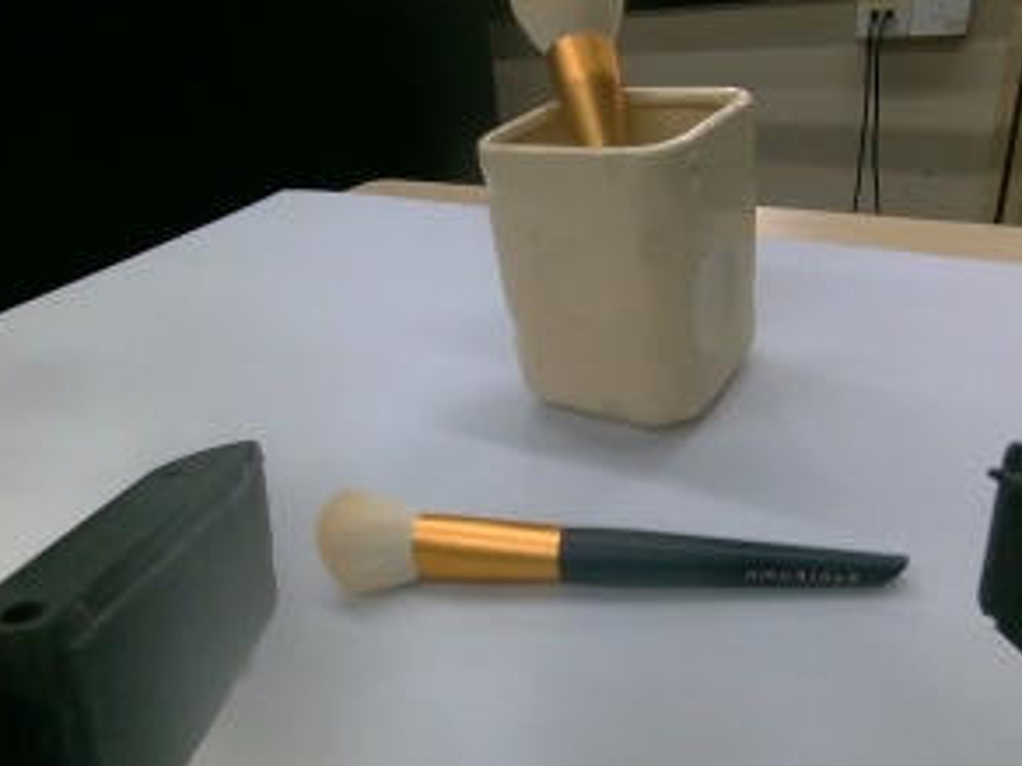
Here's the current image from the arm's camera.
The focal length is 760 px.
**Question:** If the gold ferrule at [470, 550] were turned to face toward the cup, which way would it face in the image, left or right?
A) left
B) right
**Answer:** B)

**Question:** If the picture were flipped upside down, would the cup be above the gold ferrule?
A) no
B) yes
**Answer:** A)

